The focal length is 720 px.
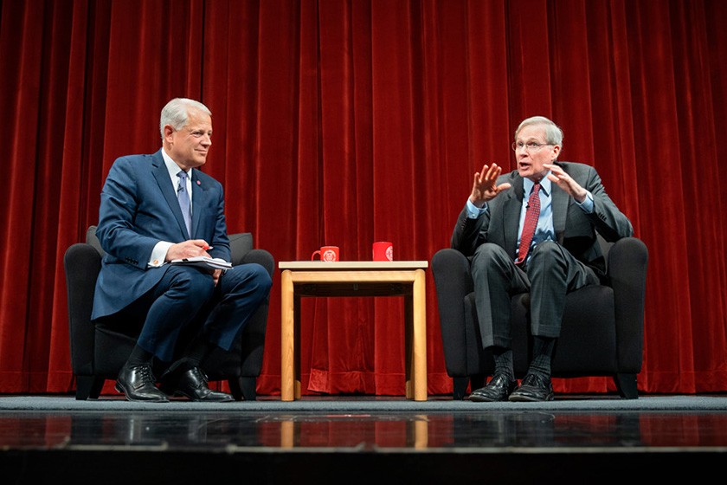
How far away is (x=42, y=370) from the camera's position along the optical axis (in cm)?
368

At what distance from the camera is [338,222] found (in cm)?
368

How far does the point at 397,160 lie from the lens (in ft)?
12.1

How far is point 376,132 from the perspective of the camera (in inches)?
146

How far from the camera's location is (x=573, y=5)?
3809mm

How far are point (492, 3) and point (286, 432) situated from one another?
10.5 ft

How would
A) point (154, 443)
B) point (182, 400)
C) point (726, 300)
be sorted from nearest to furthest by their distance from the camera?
point (154, 443)
point (182, 400)
point (726, 300)

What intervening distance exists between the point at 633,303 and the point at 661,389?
1.27m

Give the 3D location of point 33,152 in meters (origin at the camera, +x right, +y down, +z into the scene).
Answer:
(-1.75, -0.48, 3.83)

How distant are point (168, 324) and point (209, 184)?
655 mm

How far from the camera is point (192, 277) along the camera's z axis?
92.7 inches

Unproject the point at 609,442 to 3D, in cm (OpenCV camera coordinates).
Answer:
(32, 26, 95)

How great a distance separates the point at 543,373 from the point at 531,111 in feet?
5.96

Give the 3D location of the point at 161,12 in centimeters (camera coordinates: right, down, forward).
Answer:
(-109, -124, 389)

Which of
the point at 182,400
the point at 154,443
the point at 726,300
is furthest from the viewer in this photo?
the point at 726,300

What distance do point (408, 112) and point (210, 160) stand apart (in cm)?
106

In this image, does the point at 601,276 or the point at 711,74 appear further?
the point at 711,74

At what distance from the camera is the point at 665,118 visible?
12.3 feet

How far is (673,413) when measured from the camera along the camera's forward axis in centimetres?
174

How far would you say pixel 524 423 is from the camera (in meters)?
1.29

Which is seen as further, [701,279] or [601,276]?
[701,279]

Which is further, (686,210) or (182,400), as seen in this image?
(686,210)

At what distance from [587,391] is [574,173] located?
1.35 m
